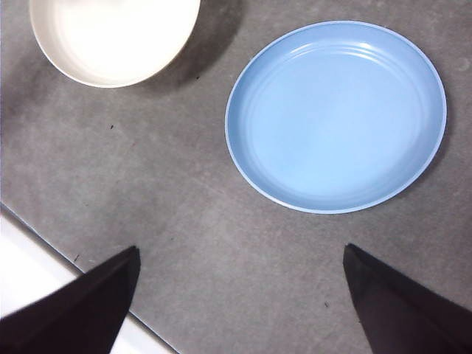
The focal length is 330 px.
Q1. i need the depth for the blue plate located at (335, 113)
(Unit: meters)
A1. about 0.331 meters

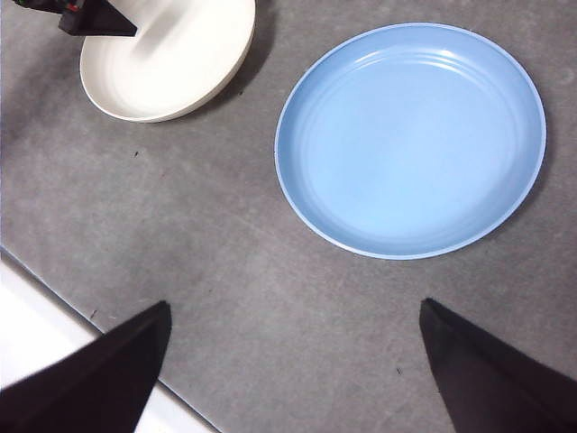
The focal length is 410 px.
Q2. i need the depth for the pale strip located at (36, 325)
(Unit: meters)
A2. about 0.376 meters

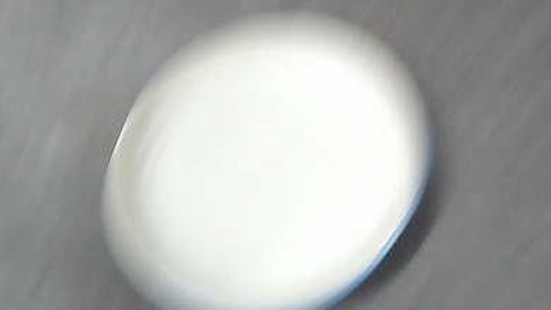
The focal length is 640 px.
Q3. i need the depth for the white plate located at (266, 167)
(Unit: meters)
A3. about 0.450 meters

